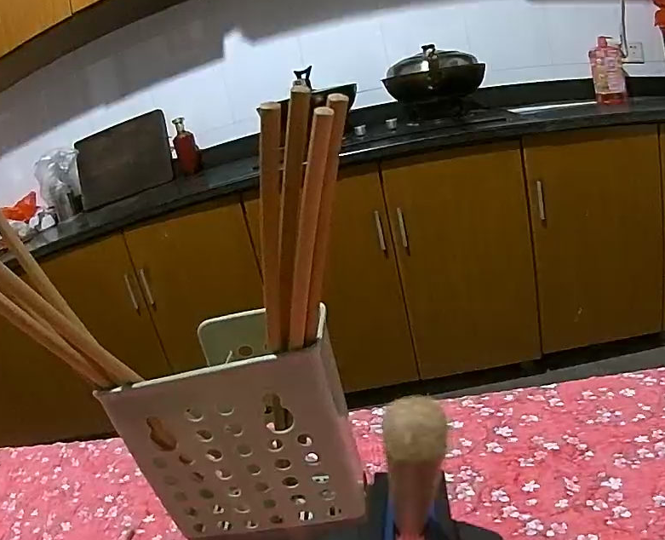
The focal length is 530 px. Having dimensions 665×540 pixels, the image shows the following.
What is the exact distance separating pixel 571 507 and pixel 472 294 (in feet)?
3.924

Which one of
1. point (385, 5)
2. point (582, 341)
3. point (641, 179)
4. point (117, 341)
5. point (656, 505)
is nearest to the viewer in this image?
point (656, 505)

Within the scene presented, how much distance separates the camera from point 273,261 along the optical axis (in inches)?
8.60

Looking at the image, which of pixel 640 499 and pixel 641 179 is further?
pixel 641 179

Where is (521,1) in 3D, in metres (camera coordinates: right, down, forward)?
(0.642, -1.023, 1.665)

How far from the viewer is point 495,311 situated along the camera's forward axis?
4.761ft

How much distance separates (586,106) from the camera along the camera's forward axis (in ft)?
5.040

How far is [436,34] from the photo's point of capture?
5.719 ft

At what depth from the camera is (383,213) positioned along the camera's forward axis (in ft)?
4.554

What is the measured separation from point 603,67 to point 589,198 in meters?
0.670

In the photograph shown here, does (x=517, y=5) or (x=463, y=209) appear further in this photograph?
(x=517, y=5)

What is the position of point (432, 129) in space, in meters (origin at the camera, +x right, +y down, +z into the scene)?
(0.263, -0.393, 1.397)

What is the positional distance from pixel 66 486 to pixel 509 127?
4.120 feet

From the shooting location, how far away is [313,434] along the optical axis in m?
0.267

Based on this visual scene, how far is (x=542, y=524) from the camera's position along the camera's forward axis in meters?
0.269

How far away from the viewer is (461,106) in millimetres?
1543

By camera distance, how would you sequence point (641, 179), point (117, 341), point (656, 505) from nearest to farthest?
point (656, 505) < point (641, 179) < point (117, 341)

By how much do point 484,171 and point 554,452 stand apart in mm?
1097

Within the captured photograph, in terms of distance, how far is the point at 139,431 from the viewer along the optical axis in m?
0.271

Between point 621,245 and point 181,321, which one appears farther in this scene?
point 181,321

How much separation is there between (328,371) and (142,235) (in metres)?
1.322

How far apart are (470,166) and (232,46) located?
1060 mm

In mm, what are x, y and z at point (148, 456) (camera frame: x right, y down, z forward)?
(-110, 103, 278)
